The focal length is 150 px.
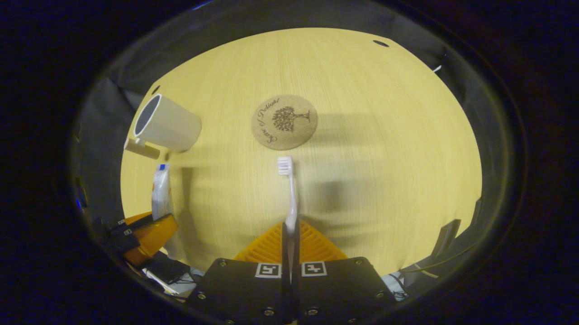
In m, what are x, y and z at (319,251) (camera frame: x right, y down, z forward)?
(0.025, 0.061, 0.094)

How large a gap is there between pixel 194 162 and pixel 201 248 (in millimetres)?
168

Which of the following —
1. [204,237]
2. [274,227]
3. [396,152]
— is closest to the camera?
[274,227]

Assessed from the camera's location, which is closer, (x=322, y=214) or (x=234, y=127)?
(x=322, y=214)

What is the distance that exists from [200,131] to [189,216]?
0.558ft

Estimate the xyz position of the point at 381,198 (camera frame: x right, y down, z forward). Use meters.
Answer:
(0.127, 0.033, 0.167)

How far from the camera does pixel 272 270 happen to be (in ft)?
0.228

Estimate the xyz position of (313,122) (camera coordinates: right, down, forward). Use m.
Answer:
(0.039, -0.086, 0.194)

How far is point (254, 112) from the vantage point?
0.211m

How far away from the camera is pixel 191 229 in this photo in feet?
0.668

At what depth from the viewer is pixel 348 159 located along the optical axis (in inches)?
7.15

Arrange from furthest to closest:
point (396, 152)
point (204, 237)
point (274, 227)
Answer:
point (204, 237), point (396, 152), point (274, 227)

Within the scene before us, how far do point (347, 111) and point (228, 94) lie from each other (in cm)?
21.7

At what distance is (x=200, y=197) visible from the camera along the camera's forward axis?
0.208 metres

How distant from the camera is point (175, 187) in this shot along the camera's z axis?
220 mm

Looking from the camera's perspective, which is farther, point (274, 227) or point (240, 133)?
point (240, 133)

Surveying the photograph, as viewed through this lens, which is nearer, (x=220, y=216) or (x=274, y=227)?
(x=274, y=227)

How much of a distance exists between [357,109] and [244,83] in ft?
0.695

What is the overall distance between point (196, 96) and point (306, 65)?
251mm

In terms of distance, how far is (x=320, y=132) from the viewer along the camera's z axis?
0.192 metres

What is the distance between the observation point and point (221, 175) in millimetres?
206

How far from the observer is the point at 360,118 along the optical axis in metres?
0.184

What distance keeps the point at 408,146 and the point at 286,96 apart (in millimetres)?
211
